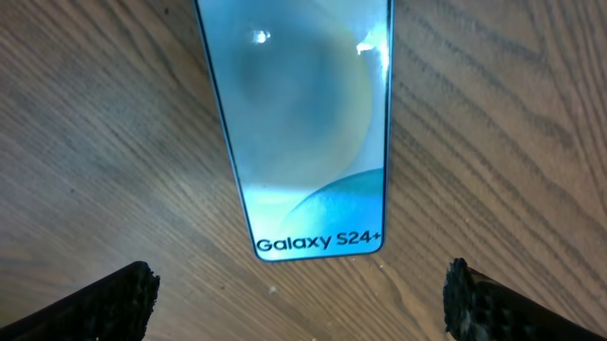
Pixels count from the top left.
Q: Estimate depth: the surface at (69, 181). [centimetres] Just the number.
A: 16.1
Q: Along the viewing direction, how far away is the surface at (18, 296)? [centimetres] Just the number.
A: 20.2
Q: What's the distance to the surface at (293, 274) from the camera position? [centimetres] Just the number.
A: 19.7
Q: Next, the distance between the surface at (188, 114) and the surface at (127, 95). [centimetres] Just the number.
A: 2.8
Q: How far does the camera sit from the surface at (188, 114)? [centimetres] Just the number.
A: 14.5
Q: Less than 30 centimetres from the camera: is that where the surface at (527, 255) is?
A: yes
